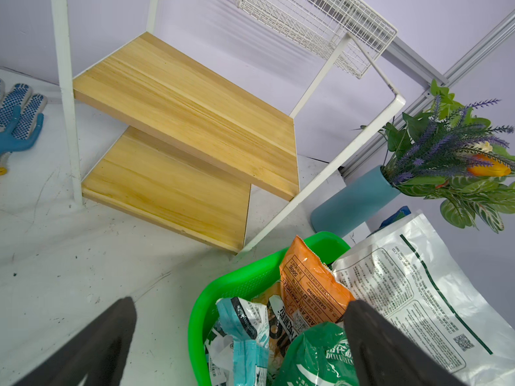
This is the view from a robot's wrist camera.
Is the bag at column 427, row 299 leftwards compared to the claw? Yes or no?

no

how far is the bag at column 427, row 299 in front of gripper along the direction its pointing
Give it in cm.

14

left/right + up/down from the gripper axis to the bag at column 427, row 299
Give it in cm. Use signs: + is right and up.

(25, -17)

